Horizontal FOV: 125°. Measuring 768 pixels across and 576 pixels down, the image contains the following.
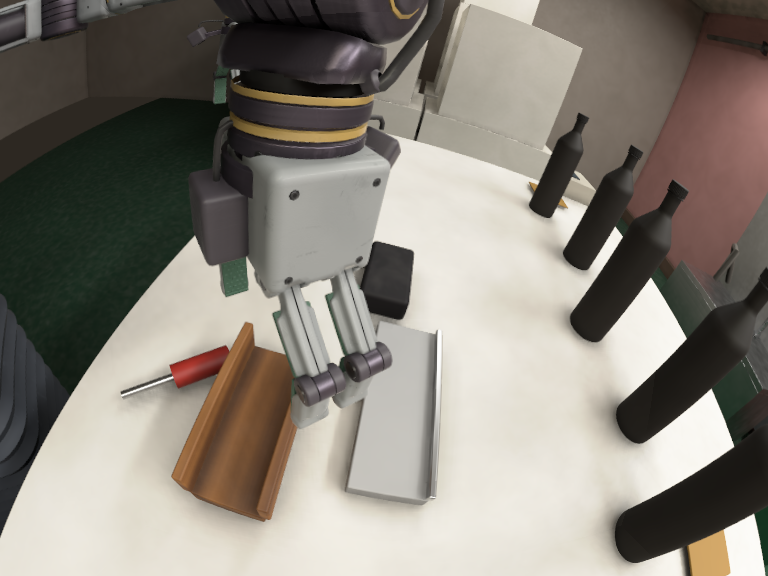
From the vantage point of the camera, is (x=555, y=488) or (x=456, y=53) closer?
(x=555, y=488)

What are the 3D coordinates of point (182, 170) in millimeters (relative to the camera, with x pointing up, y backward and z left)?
(928, -2355, 1591)

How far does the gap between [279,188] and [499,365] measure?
1.398 ft

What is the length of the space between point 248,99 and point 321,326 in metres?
0.361

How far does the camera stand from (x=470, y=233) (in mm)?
724

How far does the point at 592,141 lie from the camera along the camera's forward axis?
12.014 ft

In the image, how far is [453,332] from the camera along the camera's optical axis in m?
0.495

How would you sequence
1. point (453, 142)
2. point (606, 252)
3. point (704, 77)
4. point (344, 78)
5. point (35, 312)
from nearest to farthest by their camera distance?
point (344, 78)
point (606, 252)
point (35, 312)
point (453, 142)
point (704, 77)

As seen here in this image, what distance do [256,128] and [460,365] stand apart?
401mm

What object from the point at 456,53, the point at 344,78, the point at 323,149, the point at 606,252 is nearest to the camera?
the point at 344,78

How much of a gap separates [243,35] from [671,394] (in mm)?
543

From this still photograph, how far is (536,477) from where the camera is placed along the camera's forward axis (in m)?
0.343

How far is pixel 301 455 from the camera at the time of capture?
12.51 inches

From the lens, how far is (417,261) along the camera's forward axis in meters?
0.604

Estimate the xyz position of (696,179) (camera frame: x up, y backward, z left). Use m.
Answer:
(1.208, -2.682, -3.478)

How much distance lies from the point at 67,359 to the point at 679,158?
5.588 m

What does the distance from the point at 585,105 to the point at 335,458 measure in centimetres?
463.0

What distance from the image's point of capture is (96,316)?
1249 millimetres

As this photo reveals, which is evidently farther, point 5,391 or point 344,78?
point 5,391

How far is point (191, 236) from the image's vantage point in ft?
5.927

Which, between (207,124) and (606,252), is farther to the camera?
(207,124)

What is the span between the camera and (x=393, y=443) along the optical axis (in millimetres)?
328

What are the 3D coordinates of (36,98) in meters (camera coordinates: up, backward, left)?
(2.751, -2.737, 5.046)
